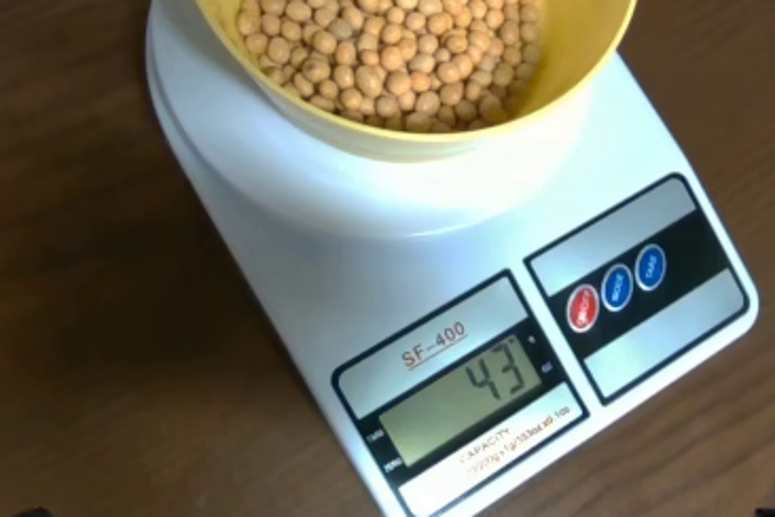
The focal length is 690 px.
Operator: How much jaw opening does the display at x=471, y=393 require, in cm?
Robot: 1.8 centimetres
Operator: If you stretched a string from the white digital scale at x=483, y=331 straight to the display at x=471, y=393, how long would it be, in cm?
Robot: 2.0 centimetres
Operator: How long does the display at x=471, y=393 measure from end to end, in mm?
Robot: 51 millimetres
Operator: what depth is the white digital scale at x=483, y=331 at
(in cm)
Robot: 22.1 centimetres
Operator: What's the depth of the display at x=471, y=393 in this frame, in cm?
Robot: 22.0 centimetres
